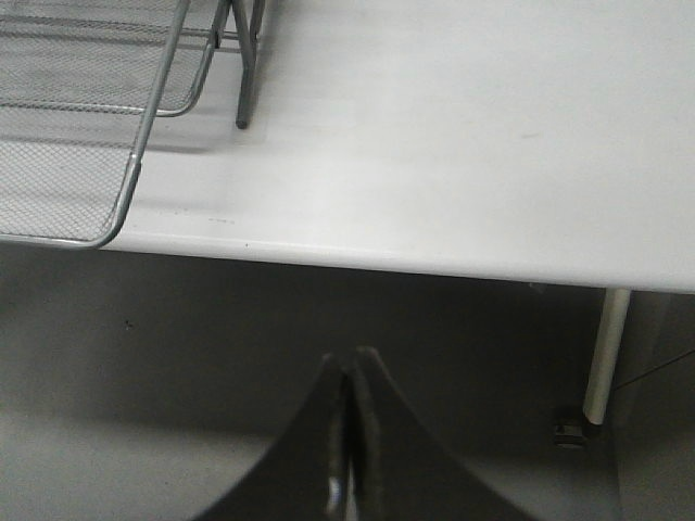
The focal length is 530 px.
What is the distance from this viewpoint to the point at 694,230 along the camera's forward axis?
412 millimetres

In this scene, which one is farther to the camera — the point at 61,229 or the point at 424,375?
the point at 424,375

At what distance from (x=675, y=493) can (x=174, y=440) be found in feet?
2.84

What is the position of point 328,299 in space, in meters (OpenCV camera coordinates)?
(-0.035, 0.113, 1.182)

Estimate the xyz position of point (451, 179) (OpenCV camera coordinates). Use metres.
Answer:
(0.087, -0.056, 0.435)

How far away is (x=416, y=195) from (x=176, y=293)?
35.48 inches

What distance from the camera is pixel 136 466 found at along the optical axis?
3.466ft

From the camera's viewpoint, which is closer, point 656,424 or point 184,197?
point 184,197

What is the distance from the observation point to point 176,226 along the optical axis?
421mm

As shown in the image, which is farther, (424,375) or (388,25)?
(424,375)

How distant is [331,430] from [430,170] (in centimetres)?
37.7

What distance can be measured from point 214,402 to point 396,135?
83.1 centimetres

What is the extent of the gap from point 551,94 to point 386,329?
0.75 metres

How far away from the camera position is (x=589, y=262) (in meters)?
0.40

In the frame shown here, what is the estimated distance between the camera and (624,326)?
0.88 m

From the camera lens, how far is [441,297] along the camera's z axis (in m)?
1.17

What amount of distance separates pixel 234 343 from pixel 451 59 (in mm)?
833

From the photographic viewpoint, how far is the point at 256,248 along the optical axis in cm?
41.3

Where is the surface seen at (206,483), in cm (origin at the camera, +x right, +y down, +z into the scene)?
(-26.5, 45.4, 103.9)

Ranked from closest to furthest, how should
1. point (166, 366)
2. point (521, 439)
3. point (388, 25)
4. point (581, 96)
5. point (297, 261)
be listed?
point (297, 261), point (581, 96), point (388, 25), point (521, 439), point (166, 366)

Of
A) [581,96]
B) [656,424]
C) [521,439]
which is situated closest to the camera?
[581,96]

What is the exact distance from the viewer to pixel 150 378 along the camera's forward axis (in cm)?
113.0

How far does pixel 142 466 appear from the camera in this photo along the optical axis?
1056 mm
